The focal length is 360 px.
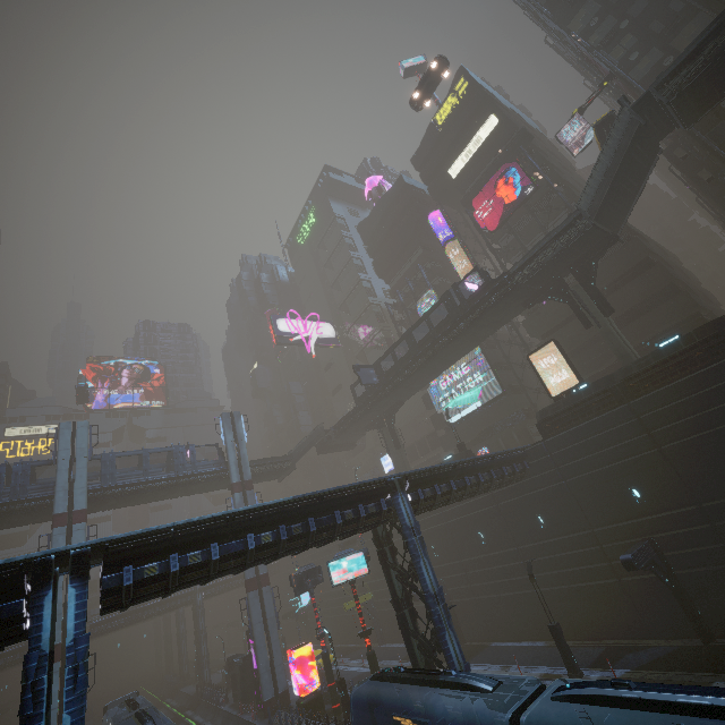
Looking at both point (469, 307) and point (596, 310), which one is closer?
point (596, 310)

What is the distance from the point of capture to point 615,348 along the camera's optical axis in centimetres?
2481

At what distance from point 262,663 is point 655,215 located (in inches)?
3860

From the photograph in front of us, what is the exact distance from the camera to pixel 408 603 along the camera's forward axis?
18734 millimetres

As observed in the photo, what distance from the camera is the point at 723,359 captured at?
61.5 feet

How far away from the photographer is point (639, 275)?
30250mm

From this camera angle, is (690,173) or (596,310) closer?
(596,310)

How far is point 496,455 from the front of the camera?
2623 cm

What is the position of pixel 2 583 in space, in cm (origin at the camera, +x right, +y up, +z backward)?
(-1001, -616, -1009)

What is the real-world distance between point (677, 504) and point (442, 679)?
17.2m

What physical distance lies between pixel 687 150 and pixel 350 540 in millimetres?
49669

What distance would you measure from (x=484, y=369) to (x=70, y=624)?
39023 millimetres

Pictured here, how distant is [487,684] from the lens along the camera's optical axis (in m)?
10.4

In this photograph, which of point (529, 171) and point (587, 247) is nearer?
point (587, 247)

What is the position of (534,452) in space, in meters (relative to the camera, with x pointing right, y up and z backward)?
(12.40, -6.51, -26.19)

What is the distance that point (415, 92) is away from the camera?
33.3 metres

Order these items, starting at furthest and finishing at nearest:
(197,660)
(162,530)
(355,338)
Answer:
(355,338) → (197,660) → (162,530)

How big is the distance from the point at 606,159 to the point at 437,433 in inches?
1499

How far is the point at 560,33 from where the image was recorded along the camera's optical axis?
3797cm

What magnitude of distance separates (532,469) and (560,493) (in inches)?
88.1

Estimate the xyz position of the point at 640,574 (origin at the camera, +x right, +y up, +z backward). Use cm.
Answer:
(1625, -1241, -2119)

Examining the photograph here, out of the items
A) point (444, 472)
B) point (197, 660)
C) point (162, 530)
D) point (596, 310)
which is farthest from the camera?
point (197, 660)

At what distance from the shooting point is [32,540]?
7531 centimetres
